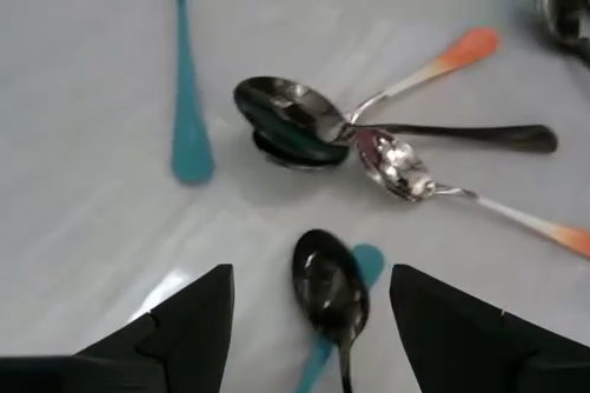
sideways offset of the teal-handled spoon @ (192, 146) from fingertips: left 51 mm
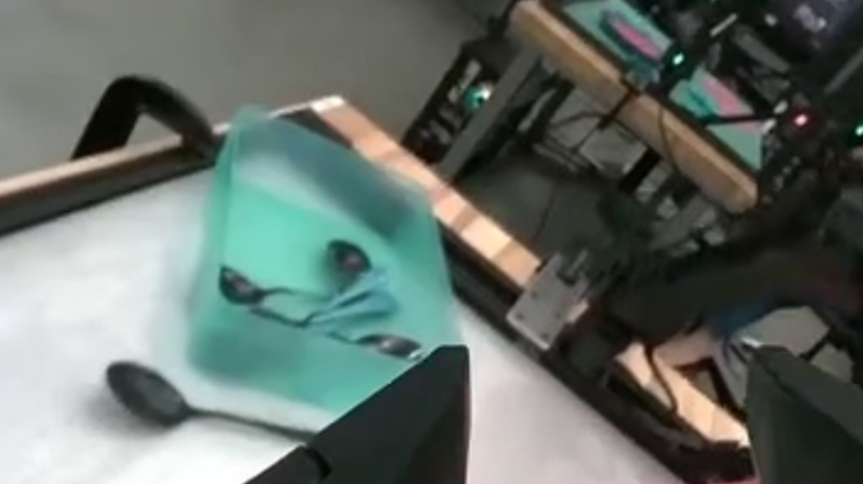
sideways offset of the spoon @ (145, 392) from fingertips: left 234 mm
